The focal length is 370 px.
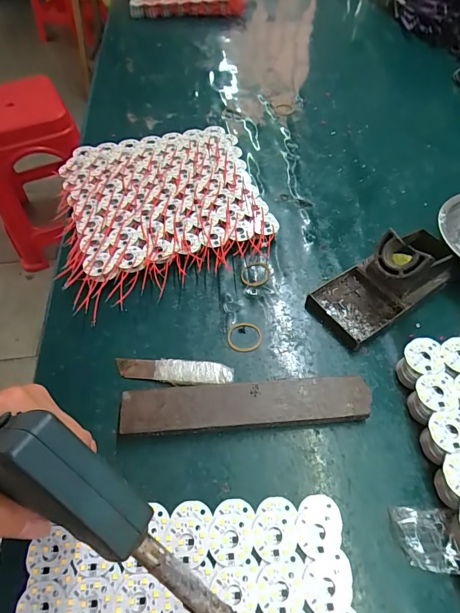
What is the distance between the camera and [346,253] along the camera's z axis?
1.344 feet

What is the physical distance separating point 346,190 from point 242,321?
0.238 metres

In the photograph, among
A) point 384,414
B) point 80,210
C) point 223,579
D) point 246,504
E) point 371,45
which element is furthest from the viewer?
point 371,45

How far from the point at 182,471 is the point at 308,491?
0.316 feet

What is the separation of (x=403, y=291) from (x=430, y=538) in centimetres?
20.1

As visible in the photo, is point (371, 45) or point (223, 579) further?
point (371, 45)

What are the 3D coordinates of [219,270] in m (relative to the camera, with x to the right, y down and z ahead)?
(-0.011, -0.039, 0.389)

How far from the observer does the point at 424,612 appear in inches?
9.37

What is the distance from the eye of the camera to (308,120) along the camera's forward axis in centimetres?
55.1

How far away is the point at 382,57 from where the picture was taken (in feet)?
2.413

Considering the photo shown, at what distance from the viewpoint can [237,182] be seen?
0.452 meters

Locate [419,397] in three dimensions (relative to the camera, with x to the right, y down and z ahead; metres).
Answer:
(0.152, 0.073, 0.294)

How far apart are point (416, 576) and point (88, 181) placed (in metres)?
0.491

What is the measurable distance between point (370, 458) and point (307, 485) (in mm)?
56

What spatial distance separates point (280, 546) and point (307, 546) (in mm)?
19

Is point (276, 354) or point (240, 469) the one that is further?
point (276, 354)

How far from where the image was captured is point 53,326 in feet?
1.165

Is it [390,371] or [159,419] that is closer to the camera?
[159,419]

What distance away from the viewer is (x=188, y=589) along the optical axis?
0.650 ft

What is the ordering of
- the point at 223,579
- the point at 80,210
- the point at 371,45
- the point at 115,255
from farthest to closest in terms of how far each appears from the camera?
the point at 371,45 > the point at 80,210 > the point at 115,255 > the point at 223,579

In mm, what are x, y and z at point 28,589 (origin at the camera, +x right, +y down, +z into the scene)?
(-132, 185, 240)

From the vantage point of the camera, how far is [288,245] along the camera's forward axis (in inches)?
16.33

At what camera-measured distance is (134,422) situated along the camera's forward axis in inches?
11.35
